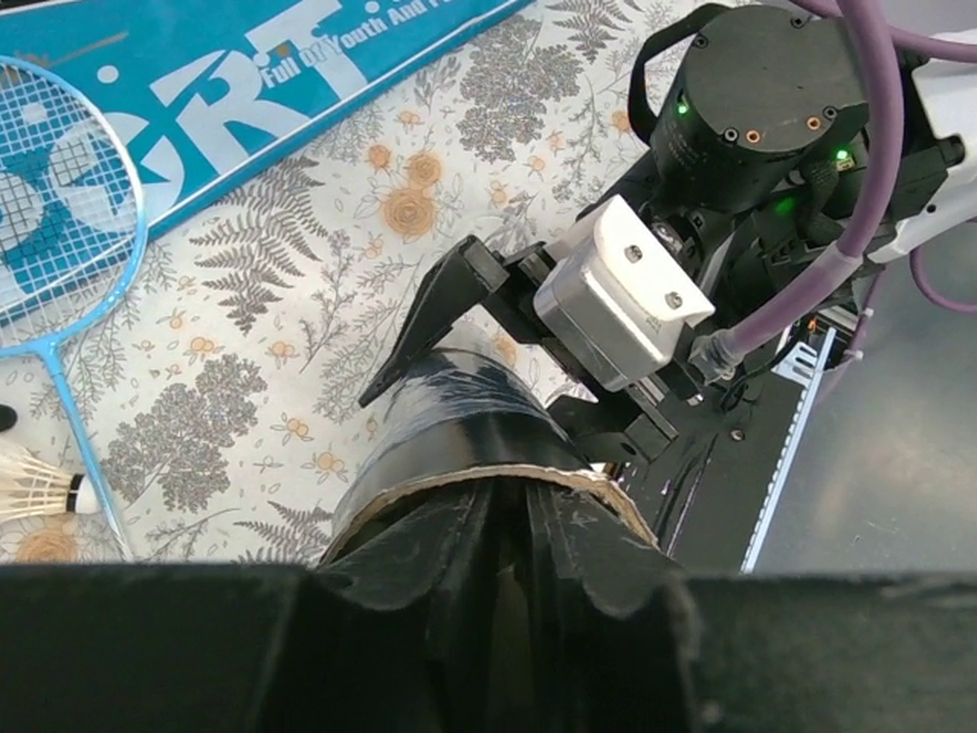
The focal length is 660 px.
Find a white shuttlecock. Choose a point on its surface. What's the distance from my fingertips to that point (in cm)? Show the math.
Where the fingertips would meet: pixel (506, 456), depth ≈ 14.9 cm
White shuttlecock: pixel (11, 487), depth ≈ 41.7 cm
Ahead = object depth - fingertip depth = 41.7 - 14.9 = 26.8 cm
Right of the fingertips ≈ -32.2 cm
Down from the fingertips ≈ 5.5 cm
Distance = √(ahead² + right² + down²) = √(26.8² + (-32.2)² + 5.5²) = 42.3 cm
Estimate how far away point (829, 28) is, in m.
0.23
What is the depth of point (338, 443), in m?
0.50
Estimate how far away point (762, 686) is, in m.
0.03
